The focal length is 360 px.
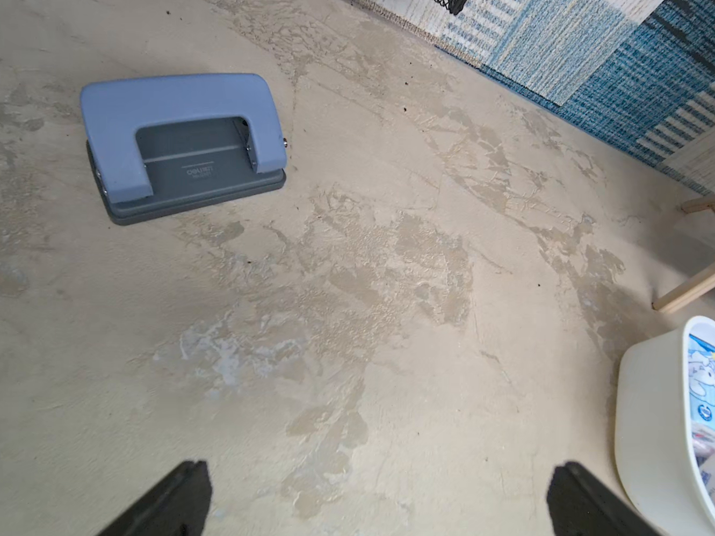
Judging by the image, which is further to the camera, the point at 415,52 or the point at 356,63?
the point at 415,52

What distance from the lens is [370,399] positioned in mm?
222

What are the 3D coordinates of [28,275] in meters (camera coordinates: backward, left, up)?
(-0.189, 0.160, -0.004)

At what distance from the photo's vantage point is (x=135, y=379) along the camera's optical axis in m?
0.186

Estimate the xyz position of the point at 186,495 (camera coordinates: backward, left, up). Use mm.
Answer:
(-93, 42, -53)

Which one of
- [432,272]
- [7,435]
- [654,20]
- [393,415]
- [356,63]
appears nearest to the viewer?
[7,435]

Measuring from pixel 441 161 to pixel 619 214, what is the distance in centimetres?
24.6

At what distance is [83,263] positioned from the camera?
199mm

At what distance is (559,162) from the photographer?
400 mm

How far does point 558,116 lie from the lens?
479 mm

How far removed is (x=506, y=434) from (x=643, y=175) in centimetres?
42.7

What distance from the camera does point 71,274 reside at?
19.5 centimetres

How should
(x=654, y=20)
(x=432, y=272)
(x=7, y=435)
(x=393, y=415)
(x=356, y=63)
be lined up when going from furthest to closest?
1. (x=654, y=20)
2. (x=356, y=63)
3. (x=432, y=272)
4. (x=393, y=415)
5. (x=7, y=435)

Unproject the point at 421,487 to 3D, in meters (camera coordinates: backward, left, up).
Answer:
(-0.211, -0.039, -0.123)

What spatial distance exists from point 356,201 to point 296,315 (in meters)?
0.099

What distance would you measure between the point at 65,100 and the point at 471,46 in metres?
0.398

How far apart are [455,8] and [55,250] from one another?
31.1 centimetres

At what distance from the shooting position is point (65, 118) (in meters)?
0.226

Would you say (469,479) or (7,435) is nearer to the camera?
(7,435)

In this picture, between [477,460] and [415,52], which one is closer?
[477,460]

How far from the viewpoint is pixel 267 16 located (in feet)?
1.061

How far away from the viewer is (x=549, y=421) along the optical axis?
260 millimetres

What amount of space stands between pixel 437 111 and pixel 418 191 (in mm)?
103
